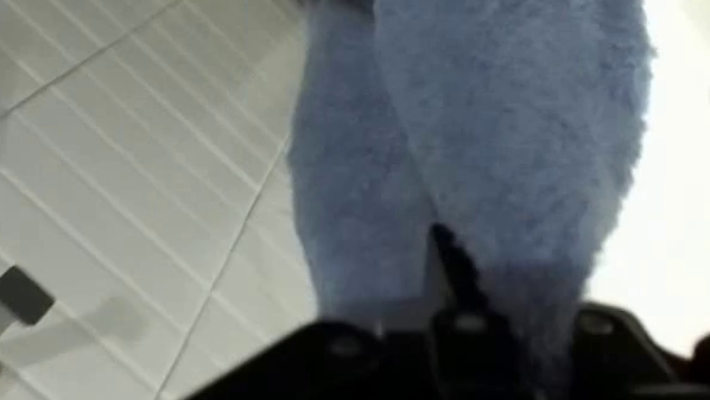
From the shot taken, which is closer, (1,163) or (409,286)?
(409,286)

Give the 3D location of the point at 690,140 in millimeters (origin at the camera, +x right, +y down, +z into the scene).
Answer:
(639, -114, 1684)

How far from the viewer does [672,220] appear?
1.76 m

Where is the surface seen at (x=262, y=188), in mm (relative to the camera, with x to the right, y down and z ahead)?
(-105, -14, 983)

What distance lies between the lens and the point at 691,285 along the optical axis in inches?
71.14

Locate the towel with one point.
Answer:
(501,75)

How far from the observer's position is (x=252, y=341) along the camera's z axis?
755 mm

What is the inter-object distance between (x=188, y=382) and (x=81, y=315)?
0.10 meters

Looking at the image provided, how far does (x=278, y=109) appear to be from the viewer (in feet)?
3.90

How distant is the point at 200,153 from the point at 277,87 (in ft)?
1.12

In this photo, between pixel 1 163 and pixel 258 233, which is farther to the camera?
pixel 258 233

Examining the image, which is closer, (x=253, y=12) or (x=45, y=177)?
(x=45, y=177)

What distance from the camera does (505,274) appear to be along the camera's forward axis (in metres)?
0.15

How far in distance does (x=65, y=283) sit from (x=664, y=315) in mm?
1500

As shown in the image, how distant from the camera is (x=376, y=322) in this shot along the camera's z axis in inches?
6.53

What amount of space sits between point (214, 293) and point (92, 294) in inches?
5.56

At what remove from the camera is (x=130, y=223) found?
0.74 metres

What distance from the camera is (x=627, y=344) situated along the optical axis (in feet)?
0.41
